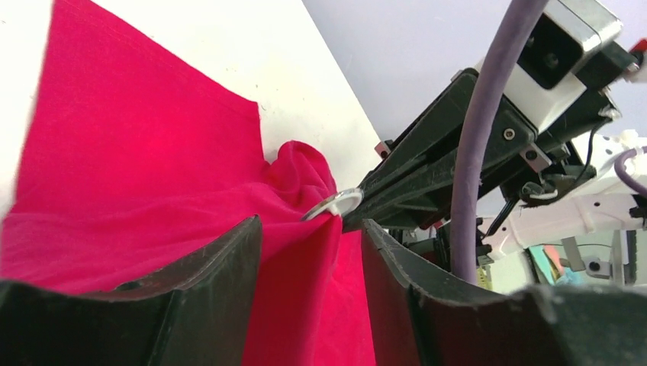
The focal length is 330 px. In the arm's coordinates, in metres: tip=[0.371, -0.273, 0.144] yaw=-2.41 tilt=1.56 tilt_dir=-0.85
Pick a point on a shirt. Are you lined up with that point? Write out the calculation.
Shirt: at (137, 175)
Going straight down, the gripper lands at: (280, 235)
Gap right in the image ≈ -0.035 m
Gap up in the image ≈ 0.065 m
Image right, in the arm's axes = (cos(yaw), sin(yaw)) = (cos(-2.41), sin(-2.41)) = (-0.744, -0.668)
Image up, in the arm's axes = (-sin(yaw), cos(yaw)) = (0.668, -0.744)
Move = gap right × image right + gap up × image up = -0.035 × (-0.744, -0.668) + 0.065 × (0.668, -0.744) = (0.069, -0.025) m
New position = tip + move = (0.371, -0.273) + (0.069, -0.025) = (0.440, -0.298) m
Length of the move = √(0.069² + (-0.025)²) = 0.073 m
Lined up (within 0.02 m)? 0.073 ≥ 0.02, so no
